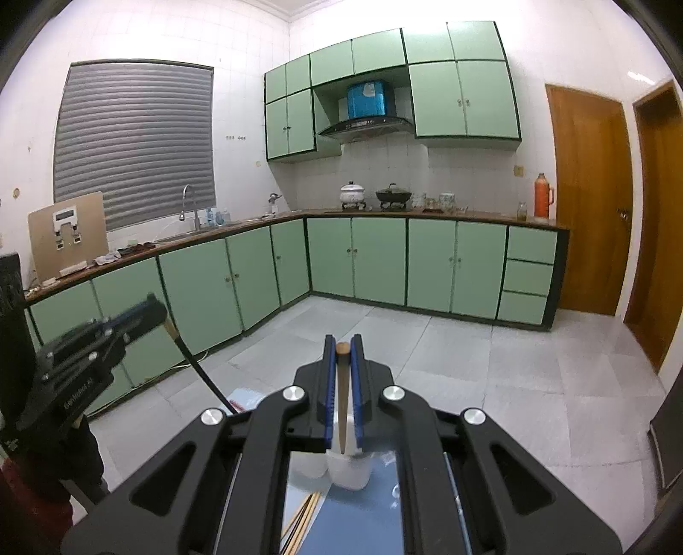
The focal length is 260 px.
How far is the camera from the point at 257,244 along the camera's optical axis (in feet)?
6.091

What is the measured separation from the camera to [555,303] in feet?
4.581

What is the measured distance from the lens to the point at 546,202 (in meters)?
1.367

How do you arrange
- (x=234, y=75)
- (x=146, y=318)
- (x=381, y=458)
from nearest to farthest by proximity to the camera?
1. (x=146, y=318)
2. (x=381, y=458)
3. (x=234, y=75)

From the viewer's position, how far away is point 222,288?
1619 mm

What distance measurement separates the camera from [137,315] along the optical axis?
0.138 meters

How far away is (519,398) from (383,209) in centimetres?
170.9

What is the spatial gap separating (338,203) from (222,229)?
136.9 centimetres

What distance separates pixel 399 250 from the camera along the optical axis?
1.946 m

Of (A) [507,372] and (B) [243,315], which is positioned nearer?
(A) [507,372]

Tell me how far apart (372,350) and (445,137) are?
1574mm

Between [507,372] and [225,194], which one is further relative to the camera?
[225,194]

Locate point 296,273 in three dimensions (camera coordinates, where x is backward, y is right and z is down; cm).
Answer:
(-230.5, -41.1, -4.9)

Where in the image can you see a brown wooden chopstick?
[342, 401]

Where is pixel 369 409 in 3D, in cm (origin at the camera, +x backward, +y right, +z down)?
(-7.4, 0.8, 4.0)

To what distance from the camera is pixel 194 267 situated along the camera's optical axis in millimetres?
1427

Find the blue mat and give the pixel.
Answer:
(354, 525)

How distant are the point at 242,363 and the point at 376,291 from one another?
1.203 m

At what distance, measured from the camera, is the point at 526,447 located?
28.64 inches
